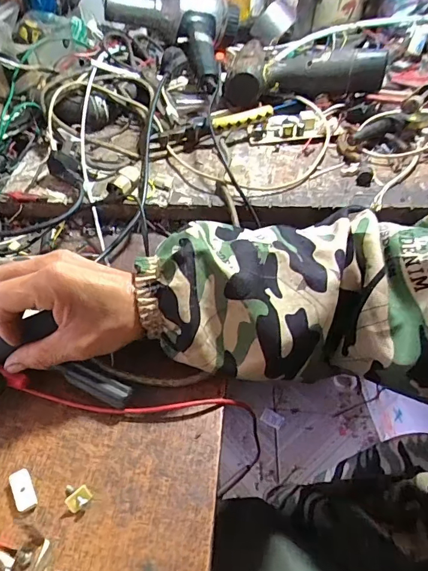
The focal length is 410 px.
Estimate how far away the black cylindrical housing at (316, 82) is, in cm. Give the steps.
Opposite edges: (223, 84), (385, 73)
Physical size ≈ 21.5 cm
Size in pixels = √((385 − 223)² + (84 − 73)²) = 162 px
Distance = focal length × physical size / size in pixels = 410 × 21.5 / 162 = 54.4 cm
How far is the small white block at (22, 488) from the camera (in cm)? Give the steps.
Opposite edges: (17, 470), (29, 511)
Physical size ≈ 2.9 cm
Size in pixels = √((29 − 17)² + (511 − 470)²) = 43 px
Distance = focal length × physical size / size in pixels = 410 × 2.9 / 43 = 27.7 cm
